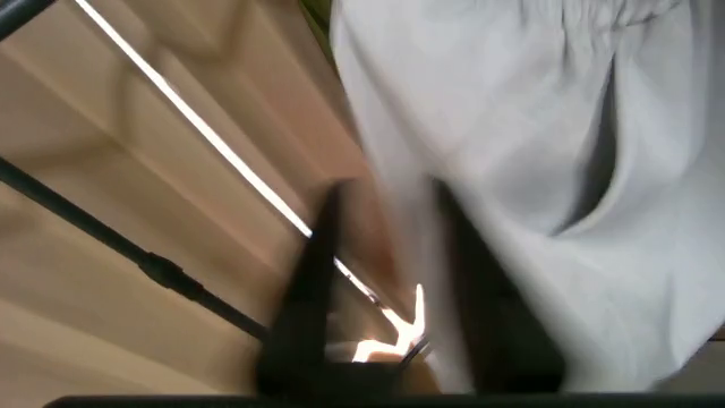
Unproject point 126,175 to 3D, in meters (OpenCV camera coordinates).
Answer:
(-0.347, -0.045, 0.539)

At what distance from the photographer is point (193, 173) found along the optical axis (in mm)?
588

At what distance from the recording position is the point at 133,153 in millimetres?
532

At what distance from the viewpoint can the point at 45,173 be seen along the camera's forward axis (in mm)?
486

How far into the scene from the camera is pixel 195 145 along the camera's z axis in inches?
22.41

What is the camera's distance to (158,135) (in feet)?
1.76

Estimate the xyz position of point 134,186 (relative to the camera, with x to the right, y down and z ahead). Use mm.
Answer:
(-342, -28, 551)

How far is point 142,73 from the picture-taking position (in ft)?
1.61

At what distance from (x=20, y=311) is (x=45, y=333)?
5.3 cm

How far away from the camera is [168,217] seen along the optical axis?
59.8cm

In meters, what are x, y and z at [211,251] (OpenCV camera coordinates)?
(-0.269, 0.083, 0.662)

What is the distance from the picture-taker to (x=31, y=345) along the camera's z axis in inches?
21.84

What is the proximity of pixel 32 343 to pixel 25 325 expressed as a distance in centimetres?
3.9

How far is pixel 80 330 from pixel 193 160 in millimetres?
330

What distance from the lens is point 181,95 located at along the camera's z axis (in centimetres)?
52.6

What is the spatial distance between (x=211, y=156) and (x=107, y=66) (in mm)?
181
